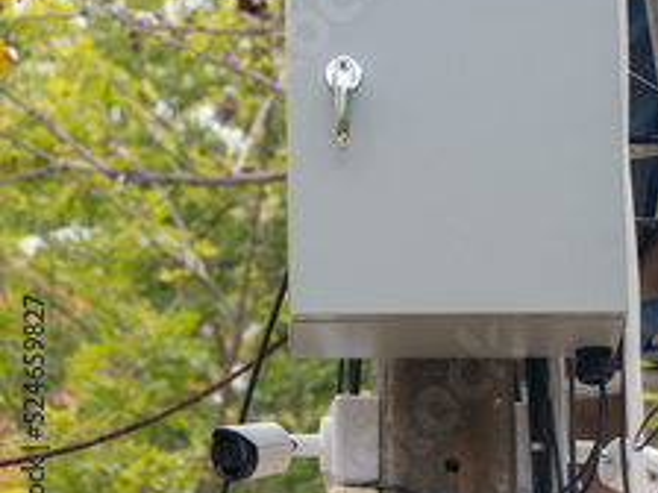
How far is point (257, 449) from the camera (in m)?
6.082
